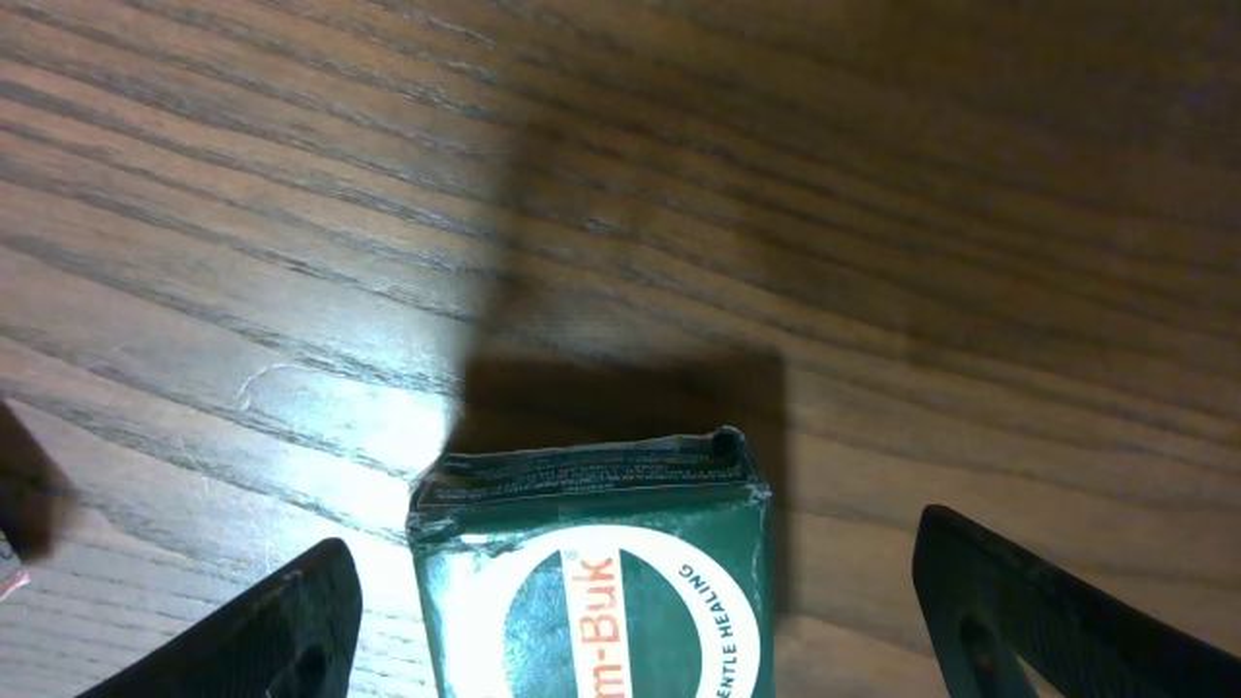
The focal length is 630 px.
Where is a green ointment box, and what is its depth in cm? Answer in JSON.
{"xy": [588, 545], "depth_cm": 10.3}
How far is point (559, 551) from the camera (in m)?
0.104
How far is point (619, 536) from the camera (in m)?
0.103
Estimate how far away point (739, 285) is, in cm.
11.8
